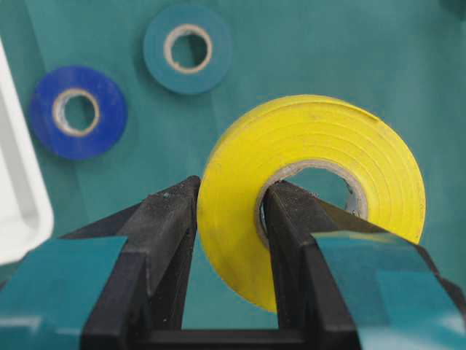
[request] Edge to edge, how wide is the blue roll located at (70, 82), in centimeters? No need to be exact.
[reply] 8 cm
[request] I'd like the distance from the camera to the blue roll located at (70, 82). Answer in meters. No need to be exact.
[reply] 0.37 m
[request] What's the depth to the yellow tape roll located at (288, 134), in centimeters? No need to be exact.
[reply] 14 cm
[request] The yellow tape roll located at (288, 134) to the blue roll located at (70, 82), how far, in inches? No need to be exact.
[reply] 11 in
